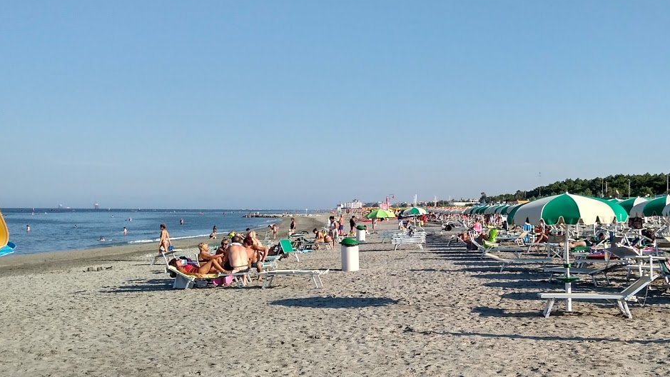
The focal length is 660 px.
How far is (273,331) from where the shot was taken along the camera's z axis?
8.31 metres

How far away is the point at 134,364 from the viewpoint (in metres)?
6.89

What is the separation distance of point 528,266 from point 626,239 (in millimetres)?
4145

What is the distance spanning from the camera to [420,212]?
31.1m

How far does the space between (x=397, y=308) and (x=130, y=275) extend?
30.1 ft

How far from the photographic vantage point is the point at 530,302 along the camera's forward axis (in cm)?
973

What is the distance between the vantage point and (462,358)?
6.37 metres

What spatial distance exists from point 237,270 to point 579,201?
6669 millimetres

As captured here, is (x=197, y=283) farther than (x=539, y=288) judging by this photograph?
Yes

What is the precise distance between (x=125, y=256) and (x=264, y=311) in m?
18.2

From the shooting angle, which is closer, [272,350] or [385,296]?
[272,350]

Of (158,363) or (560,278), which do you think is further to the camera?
(560,278)

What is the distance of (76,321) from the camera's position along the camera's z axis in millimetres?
9781

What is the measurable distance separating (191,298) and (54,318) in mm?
2265

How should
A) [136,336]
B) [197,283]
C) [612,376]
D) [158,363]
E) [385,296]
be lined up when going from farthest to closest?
1. [197,283]
2. [385,296]
3. [136,336]
4. [158,363]
5. [612,376]

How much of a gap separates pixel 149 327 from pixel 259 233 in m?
39.2

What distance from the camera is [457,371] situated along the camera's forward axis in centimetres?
586

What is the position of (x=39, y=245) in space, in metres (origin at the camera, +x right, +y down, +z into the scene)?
(-16.16, 3.23, 38.34)

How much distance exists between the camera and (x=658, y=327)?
7534 mm

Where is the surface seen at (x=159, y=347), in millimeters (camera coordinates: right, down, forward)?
(-1973, 1815, 7699)

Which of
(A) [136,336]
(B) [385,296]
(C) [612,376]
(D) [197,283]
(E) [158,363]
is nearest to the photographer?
(C) [612,376]

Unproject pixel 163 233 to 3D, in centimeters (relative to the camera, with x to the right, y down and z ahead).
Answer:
(-498, 136, 2003)

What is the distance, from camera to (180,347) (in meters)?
7.65
